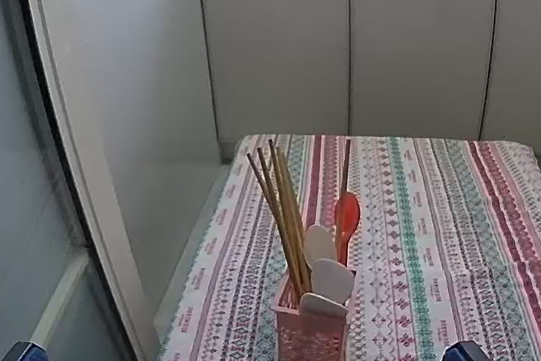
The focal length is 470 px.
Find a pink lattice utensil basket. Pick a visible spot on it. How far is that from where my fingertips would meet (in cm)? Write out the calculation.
Where the fingertips would meet: at (247, 334), depth ≈ 13.1 cm
Pink lattice utensil basket: at (311, 342), depth ≈ 46.6 cm
Forward = object depth − fingertip depth = 46.6 − 13.1 = 33.5 cm
Right of the fingertips ≈ 6.4 cm
Down from the fingertips ≈ 10.0 cm
Distance = √(forward² + right² + down²) = √(33.5² + 6.4² + 10.0²) = 35.5 cm
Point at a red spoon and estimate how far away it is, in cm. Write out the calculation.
Pixel: (349, 207)
Edges: (348, 191), (348, 252)
Size in the image = 252 − 191 = 61 px
Real size ≈ 6.3 cm
Depth = focal length × real size ÷ size in the image = 470 × 6.3 ÷ 61 = 48.5 cm
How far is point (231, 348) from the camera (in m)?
0.53
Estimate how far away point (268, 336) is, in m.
0.54
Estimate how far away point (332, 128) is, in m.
1.38
